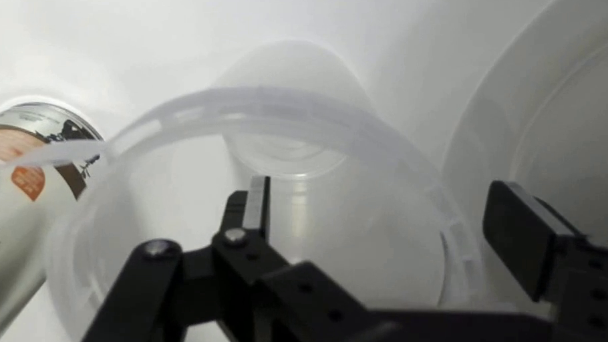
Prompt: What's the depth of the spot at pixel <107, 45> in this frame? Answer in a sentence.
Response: From where the picture was taken, the spot at pixel <107, 45> is about 0.212 meters away.

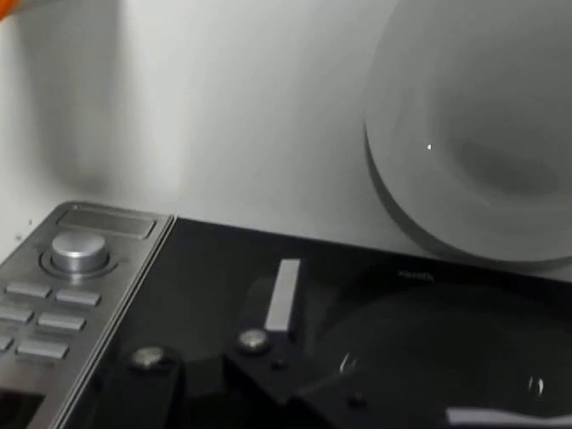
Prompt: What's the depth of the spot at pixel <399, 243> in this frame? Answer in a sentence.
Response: From where the picture was taken, the spot at pixel <399, 243> is about 0.439 meters away.

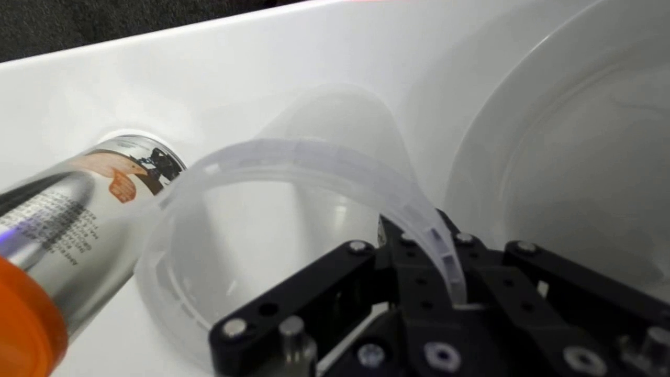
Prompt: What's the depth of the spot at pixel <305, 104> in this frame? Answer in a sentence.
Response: From where the picture was taken, the spot at pixel <305, 104> is about 0.218 meters away.

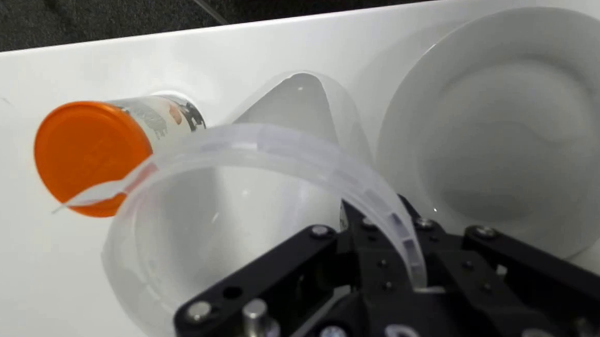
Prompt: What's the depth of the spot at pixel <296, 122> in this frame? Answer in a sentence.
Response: From where the picture was taken, the spot at pixel <296, 122> is about 0.336 meters away.

